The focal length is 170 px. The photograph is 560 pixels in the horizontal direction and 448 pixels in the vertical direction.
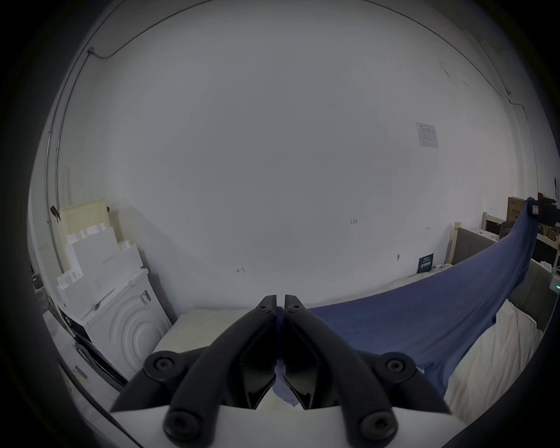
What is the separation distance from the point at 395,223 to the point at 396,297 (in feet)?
1.449

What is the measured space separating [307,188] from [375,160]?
16.42 inches

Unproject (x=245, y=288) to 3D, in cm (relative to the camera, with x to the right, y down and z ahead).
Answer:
(-20.4, 37.5, 91.3)

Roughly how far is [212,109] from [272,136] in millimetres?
364

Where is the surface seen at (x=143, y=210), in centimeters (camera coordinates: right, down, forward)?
(-86.2, -9.0, 80.3)

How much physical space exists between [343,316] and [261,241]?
23.37 inches

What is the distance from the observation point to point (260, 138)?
72.7 cm

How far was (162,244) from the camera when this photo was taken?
855 millimetres

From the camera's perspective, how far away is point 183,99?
0.651 meters

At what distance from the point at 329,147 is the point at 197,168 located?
67.2cm

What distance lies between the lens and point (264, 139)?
72.9 centimetres

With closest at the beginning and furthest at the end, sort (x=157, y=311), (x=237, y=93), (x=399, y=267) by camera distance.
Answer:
(x=237, y=93) < (x=157, y=311) < (x=399, y=267)

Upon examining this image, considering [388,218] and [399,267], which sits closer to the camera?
[388,218]

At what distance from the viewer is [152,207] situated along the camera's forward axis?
2.627 ft

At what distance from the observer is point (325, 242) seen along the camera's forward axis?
85.3 centimetres

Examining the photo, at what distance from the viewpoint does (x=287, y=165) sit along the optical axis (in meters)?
0.761

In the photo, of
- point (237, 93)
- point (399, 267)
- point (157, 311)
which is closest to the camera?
point (237, 93)

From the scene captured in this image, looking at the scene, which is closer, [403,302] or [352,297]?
[403,302]

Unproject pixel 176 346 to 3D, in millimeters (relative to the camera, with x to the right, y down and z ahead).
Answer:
(-534, 627, 580)

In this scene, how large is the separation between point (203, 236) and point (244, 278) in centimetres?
33.2

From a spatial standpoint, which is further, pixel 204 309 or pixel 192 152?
pixel 204 309

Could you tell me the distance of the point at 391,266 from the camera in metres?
0.899

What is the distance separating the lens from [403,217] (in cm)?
82.9
